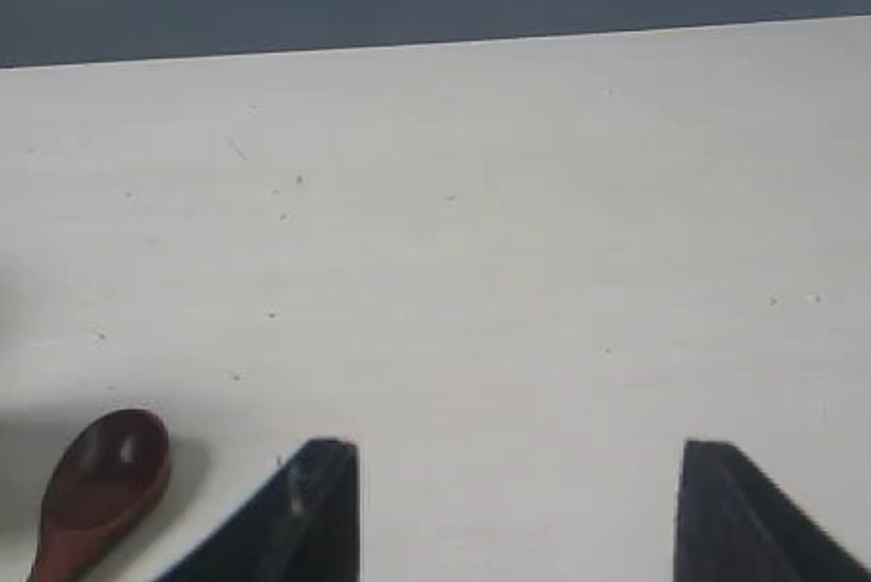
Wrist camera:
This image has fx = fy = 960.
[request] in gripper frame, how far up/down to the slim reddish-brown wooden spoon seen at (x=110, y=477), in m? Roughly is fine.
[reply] down 0.12
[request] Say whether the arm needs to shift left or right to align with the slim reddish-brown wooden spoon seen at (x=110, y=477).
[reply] left
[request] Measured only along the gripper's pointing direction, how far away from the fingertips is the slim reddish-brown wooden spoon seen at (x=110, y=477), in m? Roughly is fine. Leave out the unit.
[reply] 0.18
